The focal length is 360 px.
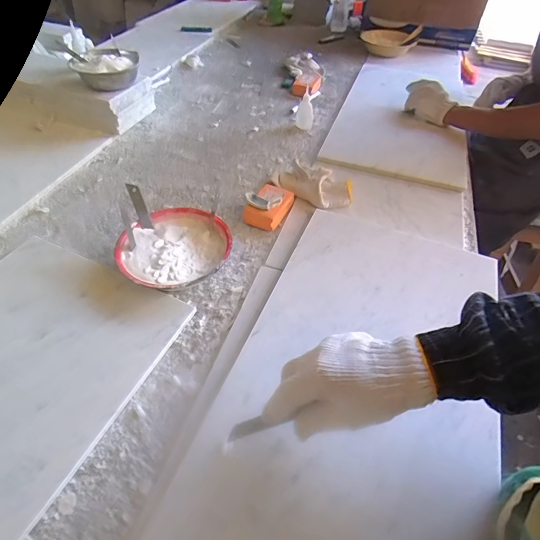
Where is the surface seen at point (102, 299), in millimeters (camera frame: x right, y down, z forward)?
(-230, 40, 502)

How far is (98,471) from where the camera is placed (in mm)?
378

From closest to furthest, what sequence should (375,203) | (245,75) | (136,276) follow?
(136,276)
(375,203)
(245,75)

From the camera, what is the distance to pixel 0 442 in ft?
1.250

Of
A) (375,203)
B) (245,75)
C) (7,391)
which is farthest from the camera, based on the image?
(245,75)

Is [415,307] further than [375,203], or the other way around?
[375,203]

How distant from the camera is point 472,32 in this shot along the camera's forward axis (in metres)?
1.296

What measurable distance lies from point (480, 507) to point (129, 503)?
13.20 inches

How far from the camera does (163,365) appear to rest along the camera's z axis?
0.460 metres

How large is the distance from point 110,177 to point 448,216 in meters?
0.649

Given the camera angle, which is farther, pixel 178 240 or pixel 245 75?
pixel 245 75

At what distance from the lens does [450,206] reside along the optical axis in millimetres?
689

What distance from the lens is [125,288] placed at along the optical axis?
517 mm

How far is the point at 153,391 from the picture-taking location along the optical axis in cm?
43.5

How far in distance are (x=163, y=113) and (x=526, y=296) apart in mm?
855

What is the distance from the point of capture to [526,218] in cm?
93.7

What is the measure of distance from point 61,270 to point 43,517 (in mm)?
308

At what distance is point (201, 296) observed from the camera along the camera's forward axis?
21.06 inches

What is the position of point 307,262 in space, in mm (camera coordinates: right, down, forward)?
(56, -11, 549)

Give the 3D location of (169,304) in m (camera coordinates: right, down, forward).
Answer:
(-0.140, 0.049, 0.510)

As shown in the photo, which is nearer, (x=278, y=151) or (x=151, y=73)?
(x=278, y=151)

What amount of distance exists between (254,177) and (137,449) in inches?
20.86

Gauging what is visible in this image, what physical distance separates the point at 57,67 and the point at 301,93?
0.576 meters
